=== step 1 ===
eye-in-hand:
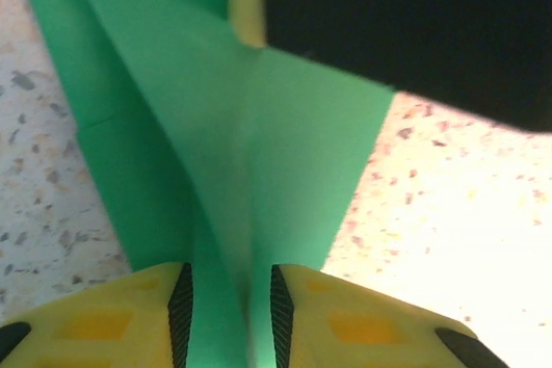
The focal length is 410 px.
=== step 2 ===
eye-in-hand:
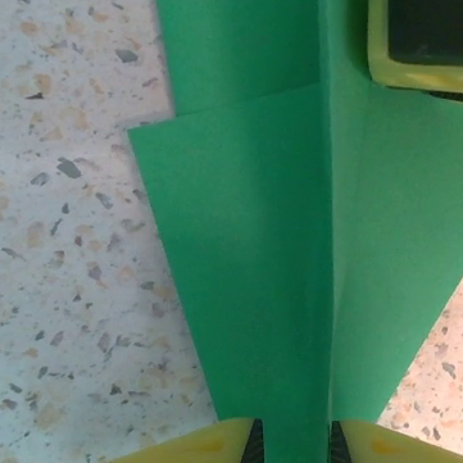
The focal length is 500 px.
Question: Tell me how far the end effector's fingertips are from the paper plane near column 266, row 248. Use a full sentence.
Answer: From the fingertips, the distance to the paper plane near column 266, row 248 comes to 0.039 m.

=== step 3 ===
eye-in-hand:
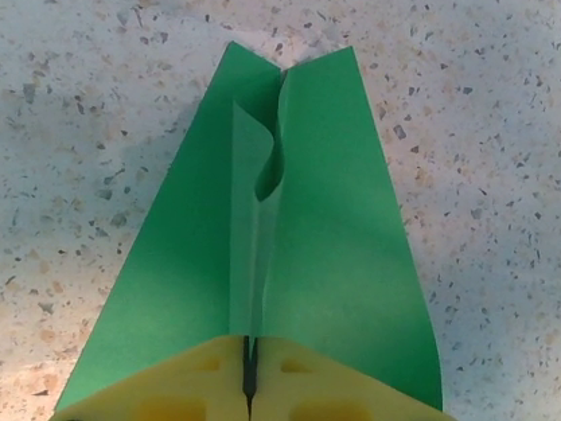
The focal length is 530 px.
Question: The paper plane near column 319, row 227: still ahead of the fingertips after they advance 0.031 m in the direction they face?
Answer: yes

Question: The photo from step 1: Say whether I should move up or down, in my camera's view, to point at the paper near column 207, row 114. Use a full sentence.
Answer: In the camera picture, the jaws need to travel toward the paper near column 207, row 114 by going up.

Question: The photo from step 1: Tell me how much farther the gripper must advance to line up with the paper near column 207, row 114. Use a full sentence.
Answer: Measured along the approach axis, the fingertips are short of the paper near column 207, row 114 by 0.021 m.

